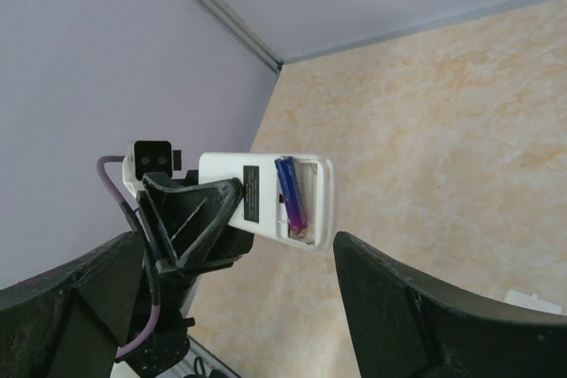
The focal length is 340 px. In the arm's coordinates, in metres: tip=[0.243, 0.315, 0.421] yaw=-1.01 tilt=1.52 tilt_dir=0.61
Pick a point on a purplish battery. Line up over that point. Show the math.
Purplish battery: pixel (290, 195)
Going straight down, the gripper lands at: (478, 359)
Gap right in the image ≈ 0.006 m (measured parallel to the ground, though from here the point appears left of the landing spot)
Gap up in the image ≈ 0.040 m
Image right, in the arm's axes = (cos(yaw), sin(yaw)) = (cos(-1.01), sin(-1.01)) = (0.532, -0.847)
Image up, in the arm's axes = (-sin(yaw), cos(yaw)) = (0.847, 0.532)
Move = gap right × image right + gap up × image up = 0.006 × (0.532, -0.847) + 0.040 × (0.847, 0.532) = (0.037, 0.016) m
Target = tip + move = (0.243, 0.315) + (0.037, 0.016) = (0.280, 0.331) m
Length of the move = √(0.037² + 0.016²) = 0.040 m
Lined up to begin with (within 0.02 m)? 0.040 ≥ 0.02, so no
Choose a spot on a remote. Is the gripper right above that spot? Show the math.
Remote: pixel (261, 197)
Going straight down, the gripper lands at: (478, 359)
Gap right in the image ≈ -0.019 m
Gap up in the image ≈ 0.053 m
Image right, in the arm's axes = (cos(yaw), sin(yaw)) = (cos(-1.01), sin(-1.01)) = (0.532, -0.847)
Image up, in the arm's axes = (-sin(yaw), cos(yaw)) = (0.847, 0.532)
Move = gap right × image right + gap up × image up = -0.019 × (0.532, -0.847) + 0.053 × (0.847, 0.532) = (0.035, 0.044) m
Target = tip + move = (0.243, 0.315) + (0.035, 0.044) = (0.278, 0.359) m
Length of the move = √(0.035² + 0.044²) = 0.056 m
Lined up (within 0.02 m)? 0.056 ≥ 0.02, so no
